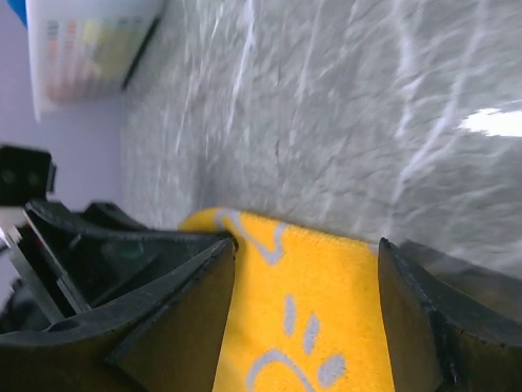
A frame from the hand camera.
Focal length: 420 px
The TCP must translate sideways to align with the yellow cloth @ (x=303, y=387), by 0.2cm to the left.
The yellow cloth lies at roughly 20.0cm from the camera.
